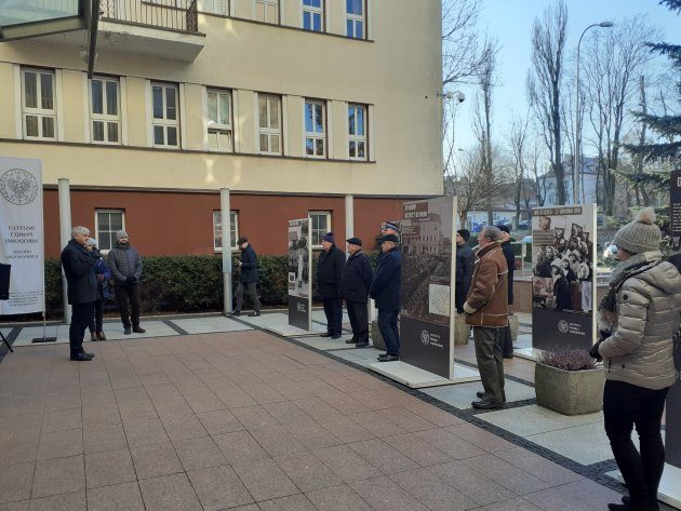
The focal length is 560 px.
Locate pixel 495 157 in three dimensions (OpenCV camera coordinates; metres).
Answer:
(11.01, -6.98, 39.78)

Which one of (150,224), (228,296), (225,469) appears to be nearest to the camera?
(225,469)

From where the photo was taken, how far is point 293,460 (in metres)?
4.43

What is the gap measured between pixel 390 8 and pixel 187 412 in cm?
1734

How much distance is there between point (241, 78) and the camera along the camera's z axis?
671 inches

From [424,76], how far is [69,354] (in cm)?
1562

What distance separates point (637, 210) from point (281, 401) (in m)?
11.5

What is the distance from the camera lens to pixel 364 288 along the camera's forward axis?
30.3 ft

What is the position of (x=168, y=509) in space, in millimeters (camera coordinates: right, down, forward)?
(-1118, 1647, 3635)

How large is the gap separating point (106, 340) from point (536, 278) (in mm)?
7321

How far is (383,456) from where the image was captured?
4.52 meters

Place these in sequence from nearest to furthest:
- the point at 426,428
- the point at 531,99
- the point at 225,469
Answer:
the point at 225,469 < the point at 426,428 < the point at 531,99

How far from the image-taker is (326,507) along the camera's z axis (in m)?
3.67

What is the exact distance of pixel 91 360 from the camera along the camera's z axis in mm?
8258

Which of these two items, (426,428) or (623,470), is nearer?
(623,470)

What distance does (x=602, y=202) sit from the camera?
44656 mm

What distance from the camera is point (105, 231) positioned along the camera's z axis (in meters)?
15.6

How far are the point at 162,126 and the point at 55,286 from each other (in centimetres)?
597

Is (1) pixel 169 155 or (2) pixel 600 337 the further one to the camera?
(1) pixel 169 155

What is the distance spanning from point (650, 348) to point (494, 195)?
3625 centimetres

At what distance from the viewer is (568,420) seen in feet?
17.7

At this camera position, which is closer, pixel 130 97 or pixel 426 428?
pixel 426 428

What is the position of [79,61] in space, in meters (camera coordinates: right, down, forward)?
(-6.92, -5.16, 14.86)
